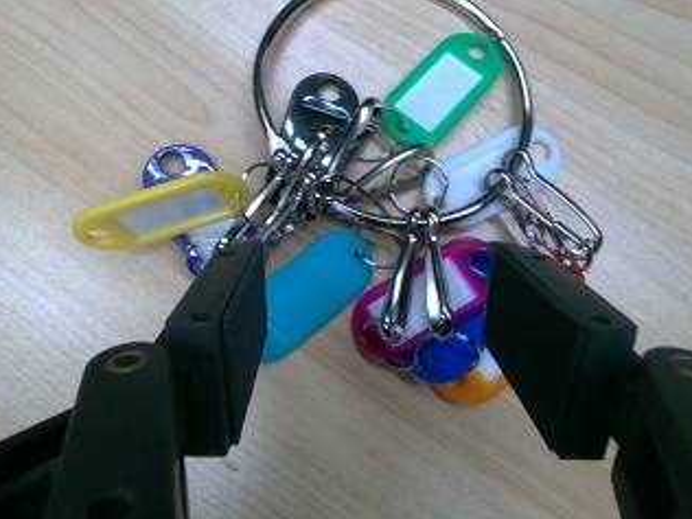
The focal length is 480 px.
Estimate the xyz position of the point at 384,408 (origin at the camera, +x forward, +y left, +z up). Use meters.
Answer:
(0.141, -0.011, -0.044)

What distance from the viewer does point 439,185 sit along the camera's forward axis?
14.1 centimetres

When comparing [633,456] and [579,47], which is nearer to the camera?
[633,456]

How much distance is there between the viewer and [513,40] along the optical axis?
0.159m

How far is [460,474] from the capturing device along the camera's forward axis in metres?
0.141

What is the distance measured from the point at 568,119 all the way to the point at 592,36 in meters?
0.031

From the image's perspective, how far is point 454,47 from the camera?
0.499 ft

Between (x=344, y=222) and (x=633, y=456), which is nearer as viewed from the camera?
(x=633, y=456)

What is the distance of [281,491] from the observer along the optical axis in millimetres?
137

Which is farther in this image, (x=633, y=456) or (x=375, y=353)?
(x=375, y=353)

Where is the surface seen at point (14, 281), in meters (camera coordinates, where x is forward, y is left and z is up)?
(0.138, 0.098, -0.007)

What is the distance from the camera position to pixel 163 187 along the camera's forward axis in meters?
0.116

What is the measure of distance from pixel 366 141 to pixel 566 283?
0.081m

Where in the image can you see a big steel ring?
[524,99]

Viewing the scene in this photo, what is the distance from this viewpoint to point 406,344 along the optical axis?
13.5 centimetres

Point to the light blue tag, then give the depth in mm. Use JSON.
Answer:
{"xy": [312, 292], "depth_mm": 139}

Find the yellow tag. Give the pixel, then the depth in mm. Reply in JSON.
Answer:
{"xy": [160, 213], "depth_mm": 123}

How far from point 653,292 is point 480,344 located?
63 millimetres

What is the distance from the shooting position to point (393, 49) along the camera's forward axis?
0.155m

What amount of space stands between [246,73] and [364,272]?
0.074 metres
